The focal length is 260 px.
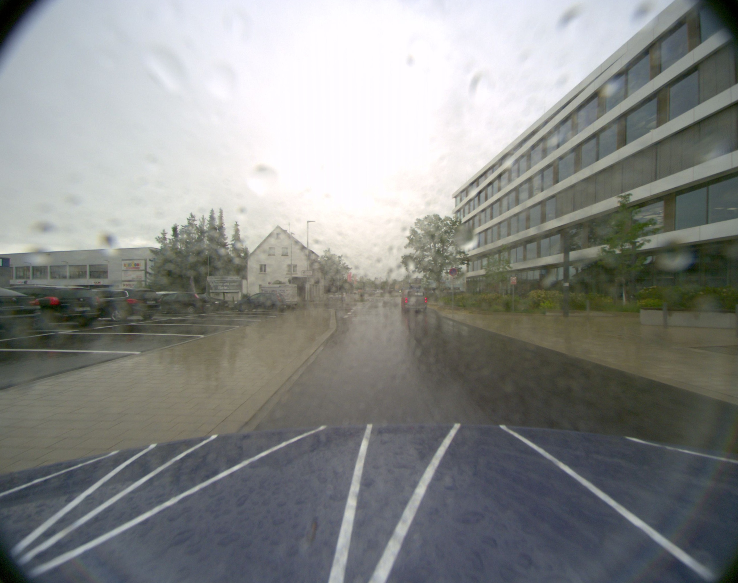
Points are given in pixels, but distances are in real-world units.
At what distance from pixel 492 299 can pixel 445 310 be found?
12.7 ft

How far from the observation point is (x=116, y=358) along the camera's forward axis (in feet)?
20.4

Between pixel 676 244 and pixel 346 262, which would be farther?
pixel 346 262

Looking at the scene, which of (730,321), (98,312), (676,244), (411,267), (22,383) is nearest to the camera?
(22,383)

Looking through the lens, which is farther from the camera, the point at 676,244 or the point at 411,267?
the point at 411,267

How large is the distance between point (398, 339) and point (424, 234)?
38292 mm

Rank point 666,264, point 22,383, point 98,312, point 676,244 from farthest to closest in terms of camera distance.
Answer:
point 666,264, point 676,244, point 98,312, point 22,383

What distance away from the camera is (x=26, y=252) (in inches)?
2450

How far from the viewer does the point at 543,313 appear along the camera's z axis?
15089 millimetres

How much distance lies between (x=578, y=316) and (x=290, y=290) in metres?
19.3

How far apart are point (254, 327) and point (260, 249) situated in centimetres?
3217

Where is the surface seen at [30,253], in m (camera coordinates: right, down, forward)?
(-81.24, -9.83, 61.89)

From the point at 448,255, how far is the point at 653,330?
36.8 m

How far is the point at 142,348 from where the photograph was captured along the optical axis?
735 centimetres

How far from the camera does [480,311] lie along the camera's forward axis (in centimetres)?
1822

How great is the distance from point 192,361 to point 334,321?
958 cm

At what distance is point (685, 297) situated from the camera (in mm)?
12221

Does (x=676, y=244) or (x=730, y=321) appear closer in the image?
(x=730, y=321)

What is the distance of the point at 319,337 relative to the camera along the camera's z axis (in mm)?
9985

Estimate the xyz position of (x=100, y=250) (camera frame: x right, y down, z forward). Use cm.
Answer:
(-5828, -948, 5586)

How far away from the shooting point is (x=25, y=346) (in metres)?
7.14

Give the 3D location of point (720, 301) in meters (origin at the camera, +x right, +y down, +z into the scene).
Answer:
(14.75, 0.31, 10.91)

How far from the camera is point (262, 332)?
10707 mm
